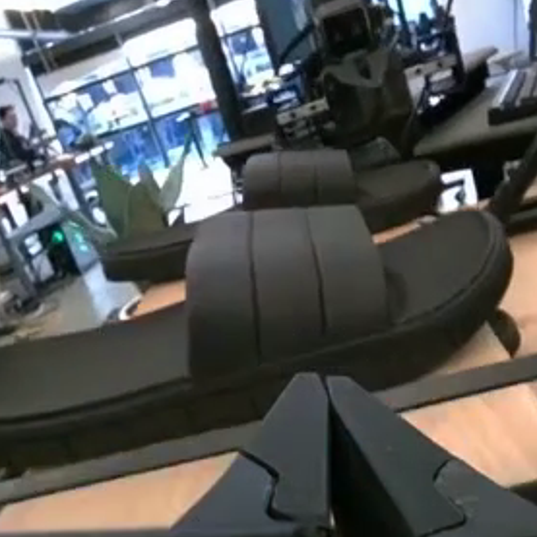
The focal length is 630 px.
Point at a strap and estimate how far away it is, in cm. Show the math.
Location: (293, 177)
Edge pixels: (244, 181), (352, 176)
Span in pixels = √((352 - 244)² + (181 - 176)²) = 108 px
Physical span ≈ 7.3 cm
Distance = focal length · physical span / span in pixels = 630 · 7.3 / 108 = 42.6 cm
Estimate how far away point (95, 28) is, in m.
4.794
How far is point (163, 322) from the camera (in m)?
0.282
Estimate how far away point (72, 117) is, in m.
4.888
